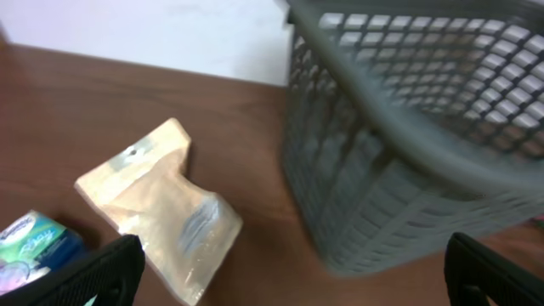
Tell me the sideways distance I'd have to cover to line up with the beige pouch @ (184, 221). I need it in centimetres. Just the number. Use signs: + is right. -10.8
Is the colourful tissue pack less than 16 centimeters from the gripper's fingertips? Write 1 for yes and 0 for no. 0
camera to the beige pouch distance pls
I need it in centimetres. Just the number. 33.3
